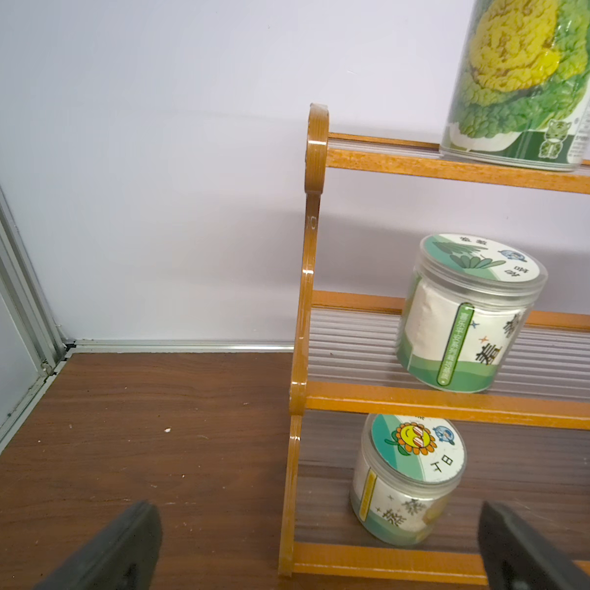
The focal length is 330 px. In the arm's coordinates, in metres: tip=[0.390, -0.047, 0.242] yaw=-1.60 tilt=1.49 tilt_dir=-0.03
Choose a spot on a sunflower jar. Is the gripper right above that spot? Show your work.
Sunflower jar: at (409, 485)
Going straight down, the gripper lands: below the picture
Error right in the picture ≈ 0.082 m
Error up in the picture ≈ 0.097 m
Picture right, in the arm's axes = (cos(yaw), sin(yaw)) = (cos(-1.60), sin(-1.60)) = (-0.029, -1.000)
Picture up, in the arm's axes = (-sin(yaw), cos(yaw)) = (1.000, -0.029)
Move = error right · picture right + error up · picture up = 0.082 · (-0.029, -1.000) + 0.097 · (1.000, -0.029) = (0.095, -0.085) m
New position = tip + move = (0.390, -0.047) + (0.095, -0.085) = (0.485, -0.132) m
Distance to move = √(0.095² + (-0.085)²) = 0.127 m
Lined up (within 0.02 m)? 0.127 ≥ 0.02, so no
